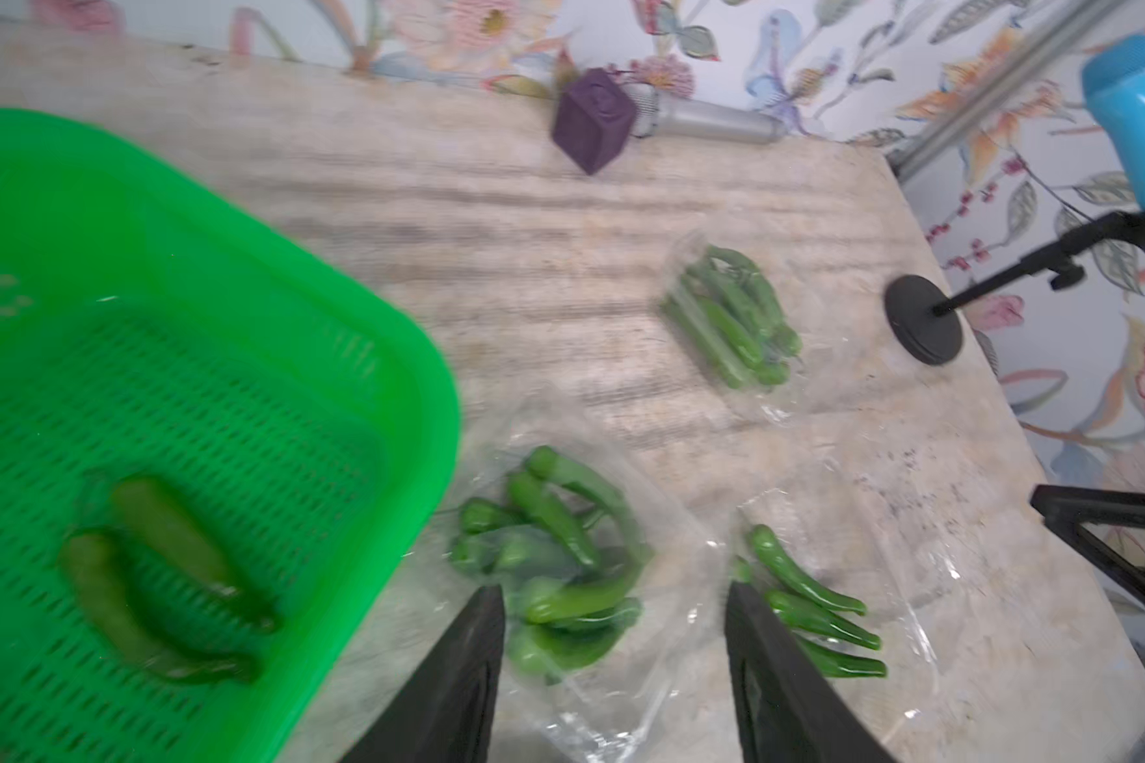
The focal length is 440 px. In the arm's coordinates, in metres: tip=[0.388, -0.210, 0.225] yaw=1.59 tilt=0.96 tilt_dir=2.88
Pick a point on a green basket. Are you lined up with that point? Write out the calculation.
Green basket: at (201, 361)
Spot straight below the gripper: (496, 592)
Gap right in the picture ≈ -0.186 m
Gap up in the picture ≈ 0.119 m
Picture right, in the arm's axes = (cos(yaw), sin(yaw)) = (cos(1.59), sin(1.59)) = (-0.019, 1.000)
Picture up, in the arm's axes = (-sin(yaw), cos(yaw)) = (-1.000, -0.019)
Move = gap right × picture right + gap up × picture up = -0.186 × (-0.019, 1.000) + 0.119 × (-1.000, -0.019) = (-0.115, -0.188) m
New position = tip + move = (0.388, -0.210) + (-0.115, -0.188) = (0.273, -0.398) m
Distance to move = √((-0.115)² + (-0.188)²) = 0.220 m
Lined up (within 0.02 m)? 0.220 ≥ 0.02, so no
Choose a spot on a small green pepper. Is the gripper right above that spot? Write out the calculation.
Small green pepper: at (764, 542)
Spot straight below the gripper: (496, 592)
Gap right in the picture ≈ 0.192 m
Gap up in the picture ≈ 0.030 m
Picture right, in the arm's axes = (cos(yaw), sin(yaw)) = (cos(1.59), sin(1.59)) = (-0.019, 1.000)
Picture up, in the arm's axes = (-sin(yaw), cos(yaw)) = (-1.000, -0.019)
Move = gap right × picture right + gap up × picture up = 0.192 × (-0.019, 1.000) + 0.030 × (-1.000, -0.019) = (-0.034, 0.191) m
New position = tip + move = (0.388, -0.210) + (-0.034, 0.191) = (0.354, -0.019) m
Distance to move = √((-0.034)² + 0.191²) = 0.194 m
Lined up (within 0.02 m)? 0.194 ≥ 0.02, so no
